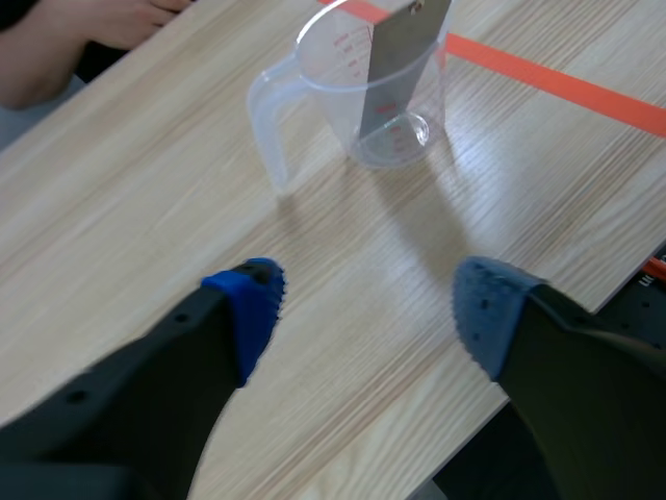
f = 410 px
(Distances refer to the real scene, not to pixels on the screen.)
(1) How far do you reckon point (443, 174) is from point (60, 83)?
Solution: 27.3 inches
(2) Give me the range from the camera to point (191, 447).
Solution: 3.7 inches
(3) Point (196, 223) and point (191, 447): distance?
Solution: 10.4 inches
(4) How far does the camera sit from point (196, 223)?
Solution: 13.1 inches
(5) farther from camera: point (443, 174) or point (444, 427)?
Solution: Point (443, 174)
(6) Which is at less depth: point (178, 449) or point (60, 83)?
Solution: Point (178, 449)
